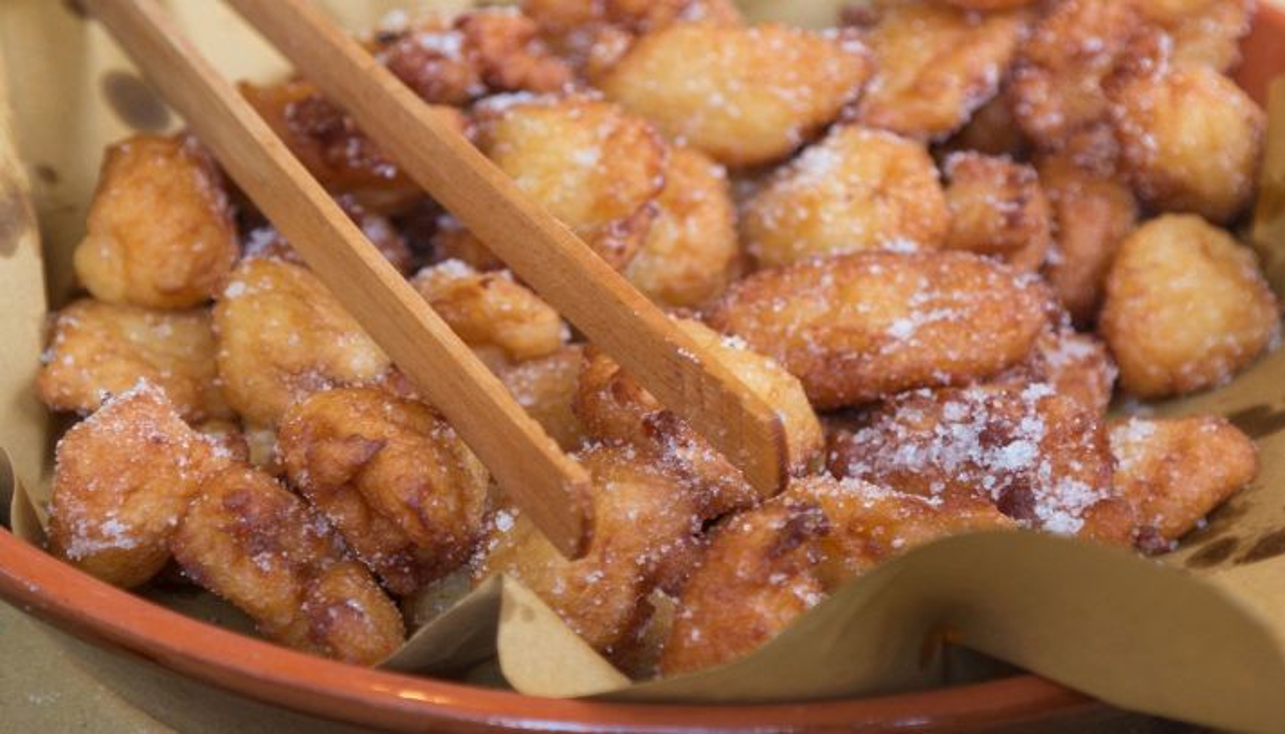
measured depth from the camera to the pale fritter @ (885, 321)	17.8 inches.
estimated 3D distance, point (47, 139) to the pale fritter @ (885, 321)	7.8 inches.
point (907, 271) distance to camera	18.2 inches.
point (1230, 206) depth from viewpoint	20.0 inches.
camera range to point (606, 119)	19.4 inches.
